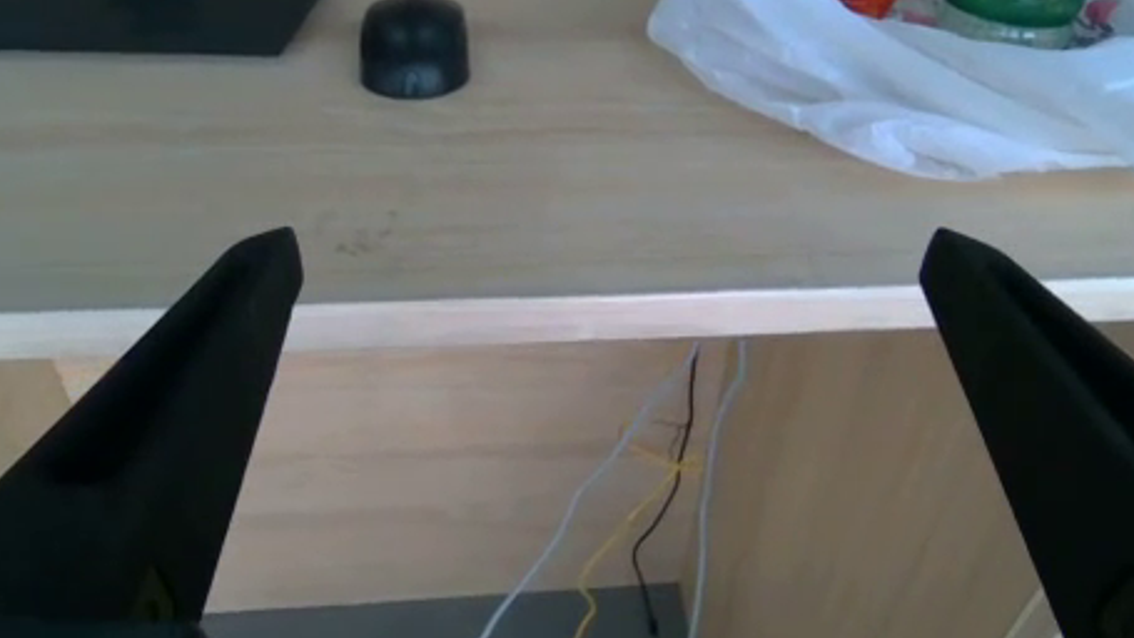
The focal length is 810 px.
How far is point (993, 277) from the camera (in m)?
0.114
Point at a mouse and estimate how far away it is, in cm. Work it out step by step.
Position in the image: (417, 31)
Edge pixels: (362, 44), (467, 44)
Apparent span = 467 - 362 = 105 px
True span ≈ 4.7 cm
Depth = focal length * true span / apparent span = 810 * 4.7 / 105 = 36.3 cm
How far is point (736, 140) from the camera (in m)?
0.337
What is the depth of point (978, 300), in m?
0.114
